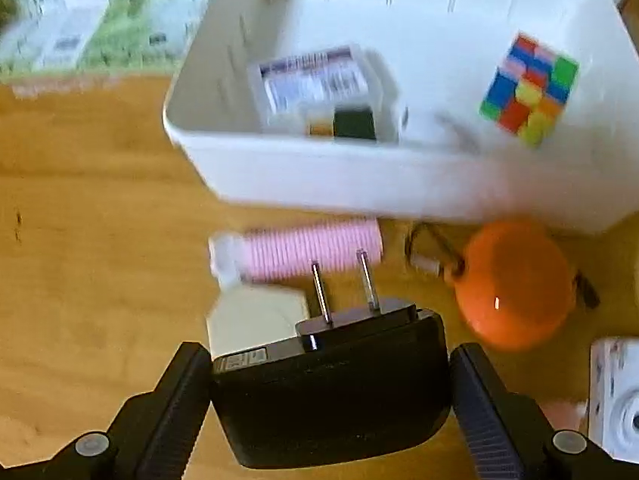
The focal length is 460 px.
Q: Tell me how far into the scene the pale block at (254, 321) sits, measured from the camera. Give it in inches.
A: approximately 9.9 inches
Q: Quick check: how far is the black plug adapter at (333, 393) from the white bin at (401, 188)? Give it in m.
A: approximately 0.177 metres
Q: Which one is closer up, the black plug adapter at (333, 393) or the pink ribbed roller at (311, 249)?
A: the black plug adapter
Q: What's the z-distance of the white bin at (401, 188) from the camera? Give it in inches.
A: approximately 10.3 inches
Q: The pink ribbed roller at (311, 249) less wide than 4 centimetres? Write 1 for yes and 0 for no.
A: 1
